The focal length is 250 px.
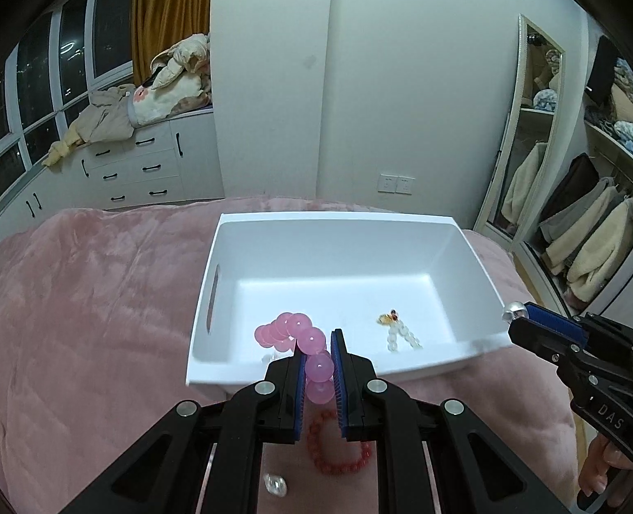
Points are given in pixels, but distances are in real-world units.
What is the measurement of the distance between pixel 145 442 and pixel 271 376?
5.3 centimetres

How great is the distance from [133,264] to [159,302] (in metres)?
0.109

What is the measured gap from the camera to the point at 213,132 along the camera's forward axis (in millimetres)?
1065

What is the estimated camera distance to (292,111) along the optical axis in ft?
2.484

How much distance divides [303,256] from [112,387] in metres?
0.298

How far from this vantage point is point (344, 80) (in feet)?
2.538

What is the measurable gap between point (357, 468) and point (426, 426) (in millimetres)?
189

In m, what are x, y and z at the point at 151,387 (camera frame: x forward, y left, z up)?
(0.212, 0.189, -0.144)

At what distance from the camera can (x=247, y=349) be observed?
0.854 ft

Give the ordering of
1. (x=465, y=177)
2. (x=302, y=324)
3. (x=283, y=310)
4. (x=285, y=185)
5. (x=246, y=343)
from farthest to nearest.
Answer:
(x=465, y=177) → (x=285, y=185) → (x=283, y=310) → (x=246, y=343) → (x=302, y=324)

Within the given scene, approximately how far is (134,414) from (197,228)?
0.303 metres

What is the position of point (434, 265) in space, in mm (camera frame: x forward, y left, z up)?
(333, -170, -10)

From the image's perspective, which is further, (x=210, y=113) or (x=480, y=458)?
(x=210, y=113)

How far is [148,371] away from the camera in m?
0.224

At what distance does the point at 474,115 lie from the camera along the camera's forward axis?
32.43 inches

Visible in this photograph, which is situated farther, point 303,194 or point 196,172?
point 196,172

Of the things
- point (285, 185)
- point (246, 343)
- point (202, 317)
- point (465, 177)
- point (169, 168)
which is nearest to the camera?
point (202, 317)

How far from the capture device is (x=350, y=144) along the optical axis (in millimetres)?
971

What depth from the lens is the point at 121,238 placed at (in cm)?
37.1

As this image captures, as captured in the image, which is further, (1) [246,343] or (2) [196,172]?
(2) [196,172]

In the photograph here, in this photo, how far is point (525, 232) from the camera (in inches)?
48.15

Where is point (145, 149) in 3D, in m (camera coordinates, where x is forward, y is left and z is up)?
(1.062, 0.932, 0.614)

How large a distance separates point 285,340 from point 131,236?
429mm
